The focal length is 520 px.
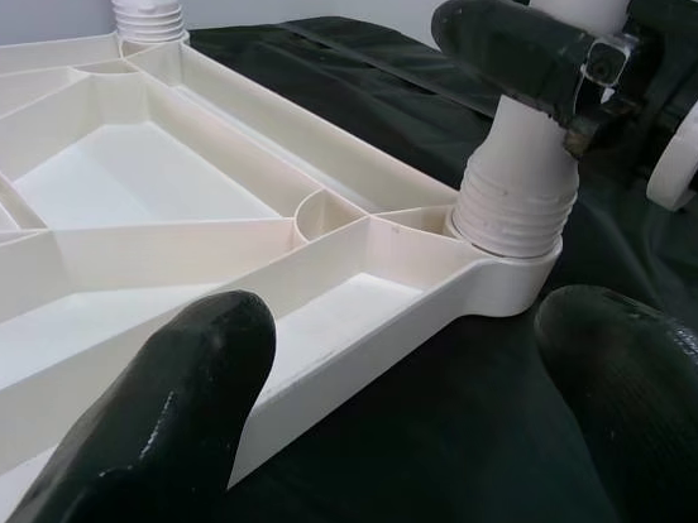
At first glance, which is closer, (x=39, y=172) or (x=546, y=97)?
(x=546, y=97)

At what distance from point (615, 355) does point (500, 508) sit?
0.353 ft

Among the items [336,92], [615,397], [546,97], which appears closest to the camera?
[615,397]

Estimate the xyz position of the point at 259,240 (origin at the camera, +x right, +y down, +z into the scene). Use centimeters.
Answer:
(-3.8, -0.9, 22.5)

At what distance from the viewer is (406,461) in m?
0.17

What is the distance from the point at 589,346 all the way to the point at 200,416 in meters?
0.06

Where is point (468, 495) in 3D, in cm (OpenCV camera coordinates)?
(3.9, 7.6, 16.3)

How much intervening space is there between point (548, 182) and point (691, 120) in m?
0.07

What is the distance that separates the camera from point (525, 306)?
23.2 centimetres

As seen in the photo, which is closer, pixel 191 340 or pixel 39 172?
pixel 191 340

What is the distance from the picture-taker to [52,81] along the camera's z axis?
316 mm

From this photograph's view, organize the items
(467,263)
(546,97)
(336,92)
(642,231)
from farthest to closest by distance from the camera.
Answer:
(336,92), (642,231), (467,263), (546,97)

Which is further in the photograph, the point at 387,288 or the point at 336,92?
the point at 336,92

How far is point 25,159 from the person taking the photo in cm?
28.2

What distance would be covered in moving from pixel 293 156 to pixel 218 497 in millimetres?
269

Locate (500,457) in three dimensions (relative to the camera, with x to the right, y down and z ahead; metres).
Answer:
(0.052, 0.068, 0.175)

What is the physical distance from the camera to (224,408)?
7.3 centimetres

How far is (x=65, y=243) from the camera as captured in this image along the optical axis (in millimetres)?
201

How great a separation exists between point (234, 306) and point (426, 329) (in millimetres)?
127

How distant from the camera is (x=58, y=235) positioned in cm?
20.0

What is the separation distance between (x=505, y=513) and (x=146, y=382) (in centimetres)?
13.5

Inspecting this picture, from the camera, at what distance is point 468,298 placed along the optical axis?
0.725 feet

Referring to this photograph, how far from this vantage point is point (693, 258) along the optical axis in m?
0.29
